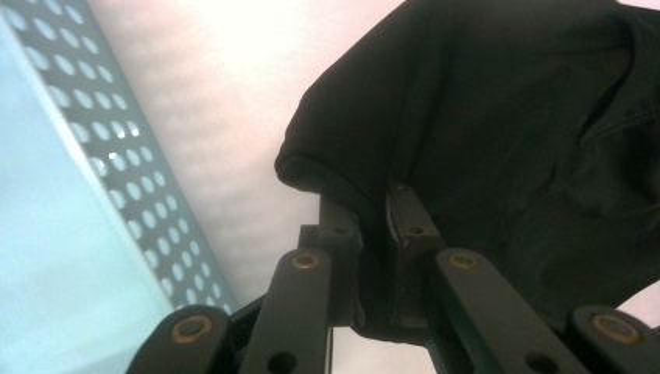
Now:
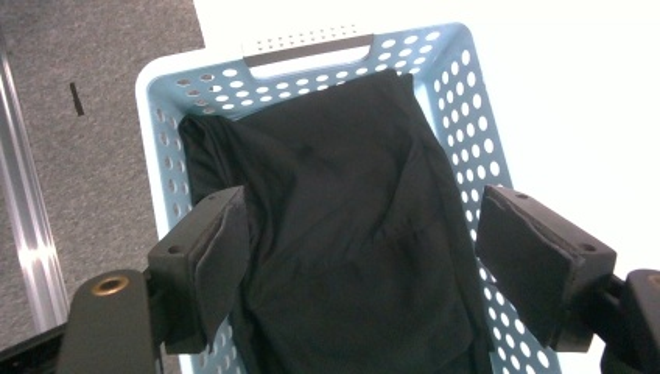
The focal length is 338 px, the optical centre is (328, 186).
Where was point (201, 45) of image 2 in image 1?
out of view
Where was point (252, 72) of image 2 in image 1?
out of view
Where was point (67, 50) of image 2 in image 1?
out of view
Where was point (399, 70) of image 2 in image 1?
out of view
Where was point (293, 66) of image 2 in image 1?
out of view
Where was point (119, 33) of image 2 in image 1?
out of view
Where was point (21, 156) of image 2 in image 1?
out of view
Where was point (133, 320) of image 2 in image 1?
on the gripper
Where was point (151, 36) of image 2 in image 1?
out of view
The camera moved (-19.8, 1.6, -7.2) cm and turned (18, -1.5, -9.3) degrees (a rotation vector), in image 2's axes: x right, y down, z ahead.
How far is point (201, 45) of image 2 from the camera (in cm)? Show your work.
Same point in image 1: out of view, so can't triangulate
Depth ≈ 100.0 cm
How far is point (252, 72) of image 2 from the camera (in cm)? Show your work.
Same point in image 1: out of view, so can't triangulate
Depth ≈ 22.3 cm
